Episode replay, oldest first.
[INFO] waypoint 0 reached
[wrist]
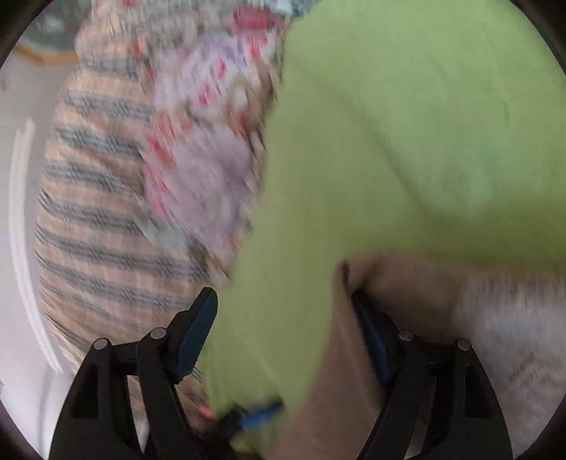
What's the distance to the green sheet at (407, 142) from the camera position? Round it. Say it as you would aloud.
eight centimetres

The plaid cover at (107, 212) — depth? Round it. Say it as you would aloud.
thirty-four centimetres

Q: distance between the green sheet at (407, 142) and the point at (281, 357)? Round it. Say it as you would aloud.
nineteen centimetres

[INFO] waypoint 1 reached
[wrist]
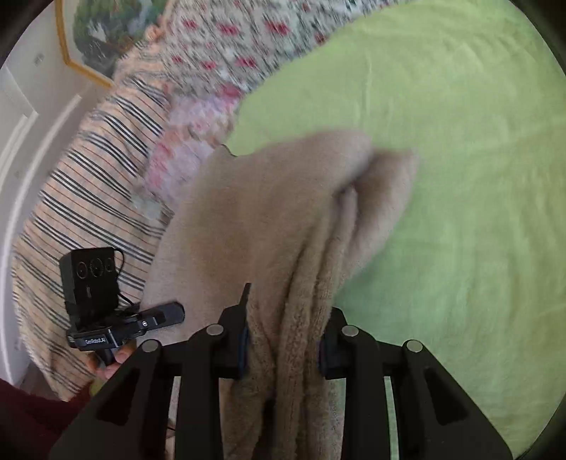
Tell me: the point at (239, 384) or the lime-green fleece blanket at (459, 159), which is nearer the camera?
the point at (239, 384)

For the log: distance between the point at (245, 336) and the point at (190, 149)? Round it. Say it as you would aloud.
fifty-six centimetres

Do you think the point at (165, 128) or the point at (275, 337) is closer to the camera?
the point at (275, 337)

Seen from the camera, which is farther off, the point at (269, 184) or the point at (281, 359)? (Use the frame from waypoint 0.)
the point at (269, 184)

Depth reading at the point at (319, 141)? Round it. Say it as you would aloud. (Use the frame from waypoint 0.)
fifteen centimetres

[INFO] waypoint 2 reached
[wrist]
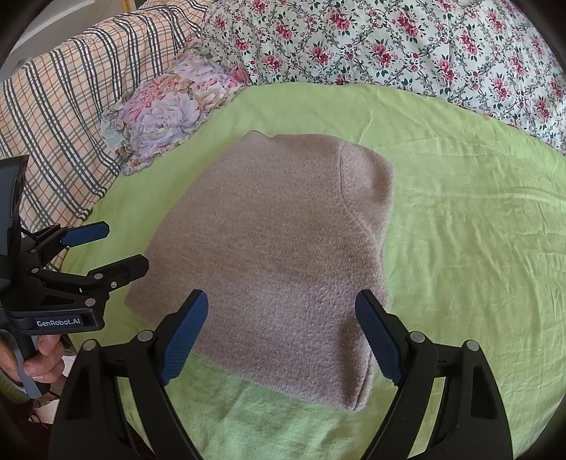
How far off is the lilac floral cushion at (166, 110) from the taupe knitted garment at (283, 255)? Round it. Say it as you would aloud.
fifty-four centimetres

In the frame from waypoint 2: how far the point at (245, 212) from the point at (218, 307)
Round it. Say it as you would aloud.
nine centimetres

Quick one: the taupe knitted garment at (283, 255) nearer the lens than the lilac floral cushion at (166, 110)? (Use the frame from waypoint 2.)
yes

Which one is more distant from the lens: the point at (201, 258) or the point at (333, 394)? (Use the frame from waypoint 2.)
the point at (201, 258)

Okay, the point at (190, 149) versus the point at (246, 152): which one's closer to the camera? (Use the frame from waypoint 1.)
the point at (246, 152)

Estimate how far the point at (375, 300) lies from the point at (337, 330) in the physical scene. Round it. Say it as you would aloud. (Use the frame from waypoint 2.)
five centimetres

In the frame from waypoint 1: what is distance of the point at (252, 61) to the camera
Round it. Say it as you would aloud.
thirty-seven centimetres

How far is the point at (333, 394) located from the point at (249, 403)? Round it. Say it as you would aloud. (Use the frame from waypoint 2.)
seven centimetres

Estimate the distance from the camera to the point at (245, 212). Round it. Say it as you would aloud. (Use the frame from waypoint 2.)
nineteen centimetres

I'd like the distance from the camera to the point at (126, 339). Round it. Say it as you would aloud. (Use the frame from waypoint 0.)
thirty-seven centimetres

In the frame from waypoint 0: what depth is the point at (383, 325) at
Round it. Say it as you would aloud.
seven centimetres

